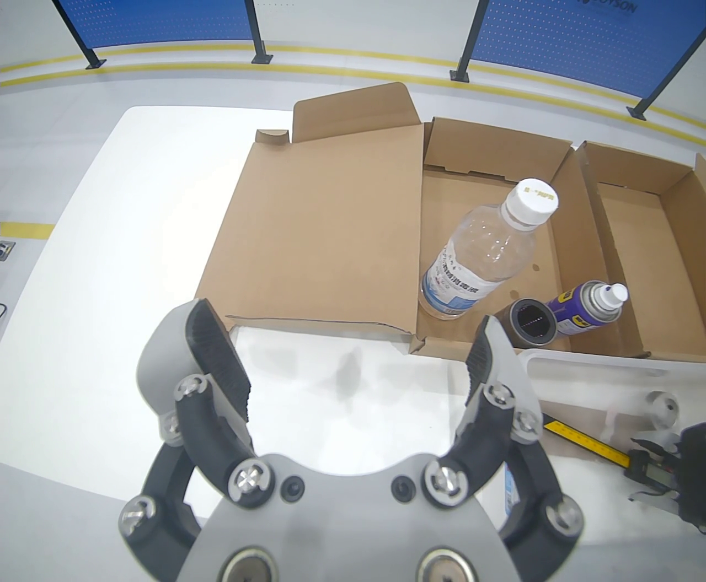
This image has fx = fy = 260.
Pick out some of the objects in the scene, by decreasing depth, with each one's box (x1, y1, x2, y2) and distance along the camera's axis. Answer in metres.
cardboard box: [197, 83, 586, 359], 0.329 m
yellow tape measure: [543, 414, 629, 468], 0.275 m
black cylindrical container: [495, 298, 557, 349], 0.273 m
blue spray can: [547, 281, 628, 335], 0.235 m
clear plastic bottle: [419, 178, 558, 320], 0.199 m

